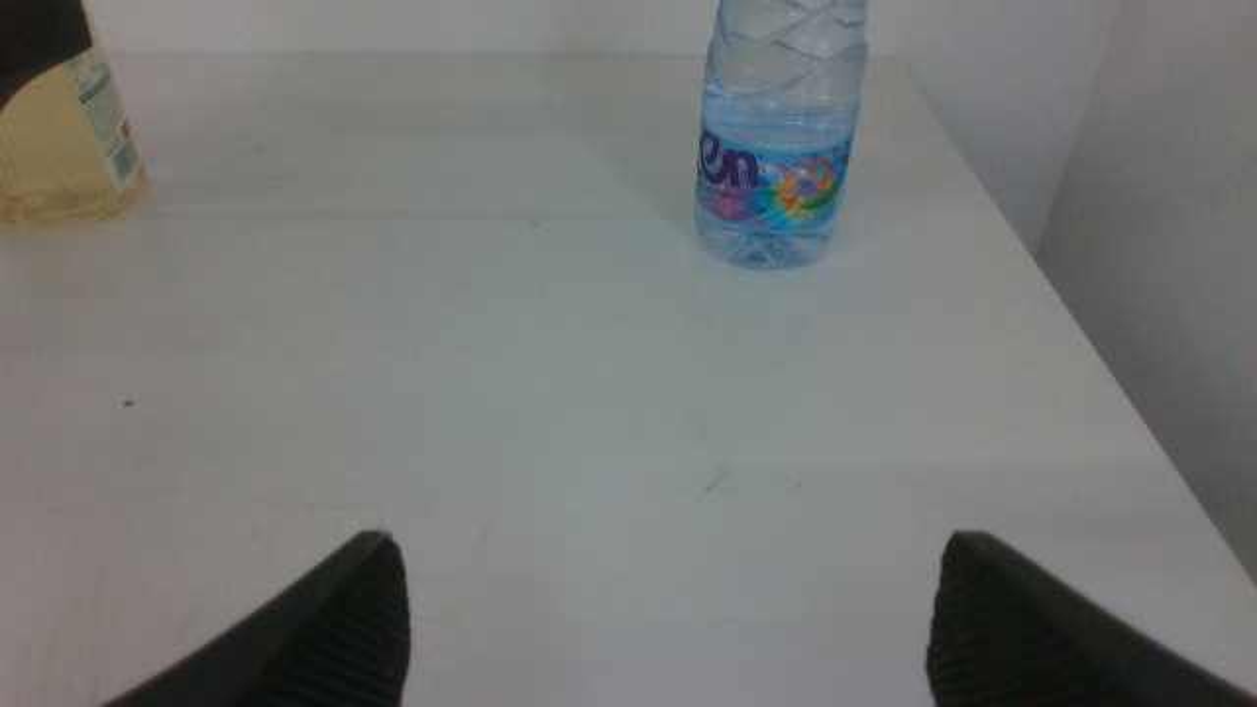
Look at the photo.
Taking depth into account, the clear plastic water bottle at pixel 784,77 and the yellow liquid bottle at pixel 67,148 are 312 millimetres apart.
